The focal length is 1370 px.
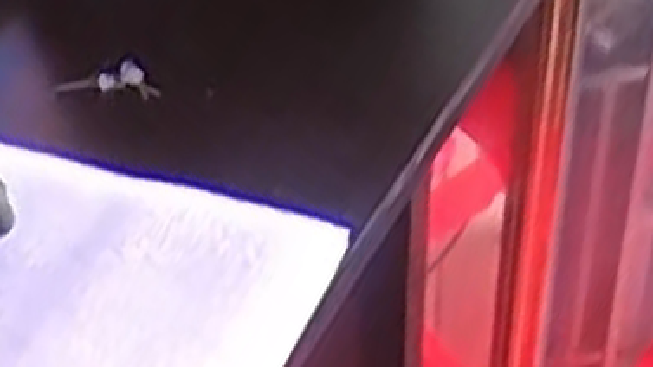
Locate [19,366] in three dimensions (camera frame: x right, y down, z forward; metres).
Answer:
(-0.084, 0.050, 0.385)

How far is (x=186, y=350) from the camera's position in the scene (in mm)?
386

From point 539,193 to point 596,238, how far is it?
0.229 ft

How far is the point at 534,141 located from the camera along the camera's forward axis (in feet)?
2.98

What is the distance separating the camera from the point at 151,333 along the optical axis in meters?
0.39

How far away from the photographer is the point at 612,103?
900 mm

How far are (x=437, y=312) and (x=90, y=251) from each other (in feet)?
2.47

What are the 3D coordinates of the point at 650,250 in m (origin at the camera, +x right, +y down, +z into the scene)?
(0.241, 0.049, 1.003)

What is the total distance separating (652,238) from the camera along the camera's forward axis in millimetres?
995

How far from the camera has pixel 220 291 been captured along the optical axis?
0.41 m

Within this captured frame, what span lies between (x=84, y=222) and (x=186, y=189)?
0.03m

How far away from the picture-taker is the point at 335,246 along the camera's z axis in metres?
0.43

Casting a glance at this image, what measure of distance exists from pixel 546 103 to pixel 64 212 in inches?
19.87

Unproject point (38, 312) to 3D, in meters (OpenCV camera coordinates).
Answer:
(-0.082, 0.037, 0.402)

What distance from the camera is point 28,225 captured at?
16.88 inches

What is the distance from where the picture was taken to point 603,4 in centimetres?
85.3
